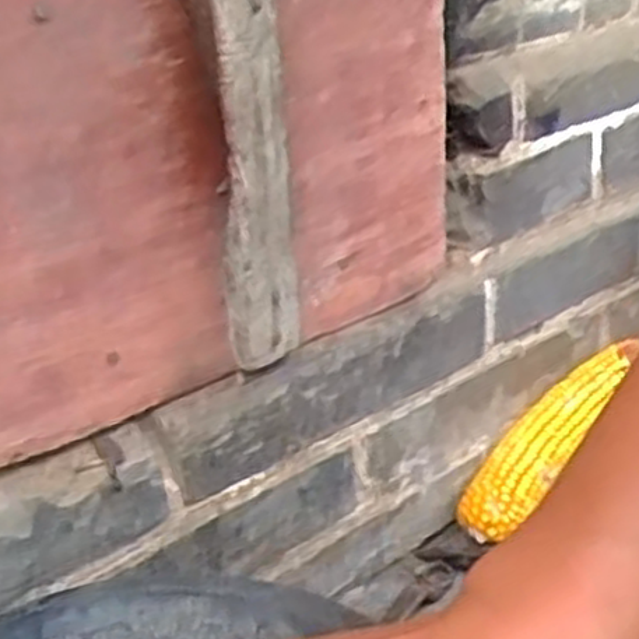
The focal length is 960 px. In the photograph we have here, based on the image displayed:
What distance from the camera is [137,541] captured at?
1.686 ft

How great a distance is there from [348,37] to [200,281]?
15.4 centimetres

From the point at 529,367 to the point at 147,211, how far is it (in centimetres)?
33.1

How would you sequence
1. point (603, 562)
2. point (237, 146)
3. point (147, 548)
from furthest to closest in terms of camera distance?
point (147, 548), point (237, 146), point (603, 562)

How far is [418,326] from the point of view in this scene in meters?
0.59

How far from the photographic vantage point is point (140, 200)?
467 mm

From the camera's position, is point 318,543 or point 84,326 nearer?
point 84,326

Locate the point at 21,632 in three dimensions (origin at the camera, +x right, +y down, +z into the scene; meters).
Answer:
(-0.120, 0.127, 0.389)

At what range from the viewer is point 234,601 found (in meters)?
0.38

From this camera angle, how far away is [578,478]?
306 millimetres

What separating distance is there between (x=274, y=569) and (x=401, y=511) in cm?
10.5

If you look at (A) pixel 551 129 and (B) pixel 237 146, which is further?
(A) pixel 551 129

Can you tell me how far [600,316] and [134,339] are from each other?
386 mm

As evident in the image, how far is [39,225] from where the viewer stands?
438 mm

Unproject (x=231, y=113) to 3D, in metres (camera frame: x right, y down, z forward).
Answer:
(-0.041, -0.097, 0.451)

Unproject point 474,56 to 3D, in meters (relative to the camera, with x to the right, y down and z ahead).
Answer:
(0.098, -0.166, 0.605)

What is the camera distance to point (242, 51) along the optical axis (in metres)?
0.44

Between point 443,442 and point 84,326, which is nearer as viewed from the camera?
point 84,326

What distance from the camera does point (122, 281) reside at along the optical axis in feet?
1.56

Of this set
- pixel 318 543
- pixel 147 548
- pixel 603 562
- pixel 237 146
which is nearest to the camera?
pixel 603 562

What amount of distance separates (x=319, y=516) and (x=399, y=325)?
0.13 meters

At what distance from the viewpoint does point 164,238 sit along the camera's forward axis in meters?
0.48

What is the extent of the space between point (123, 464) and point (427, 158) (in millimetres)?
257
